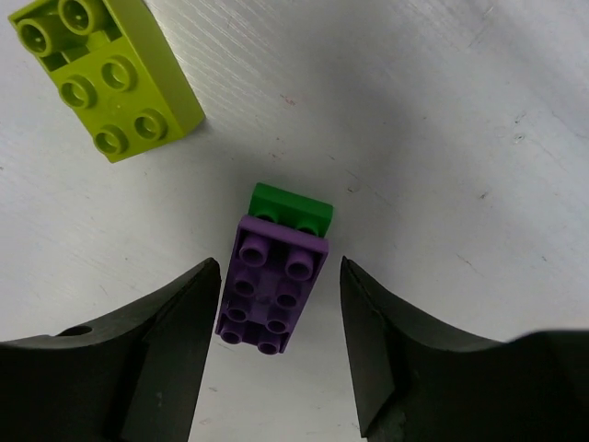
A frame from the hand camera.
To be horizontally centred in the photo, the green brick seen at <107, 57> would need to move right.
Measured against the purple lego seen at <277, 260>, the green brick seen at <107, 57> falls to the left in the image.
Toward the purple lego seen at <277, 260>, the green brick seen at <107, 57> must move in the image in this vertical direction: down.
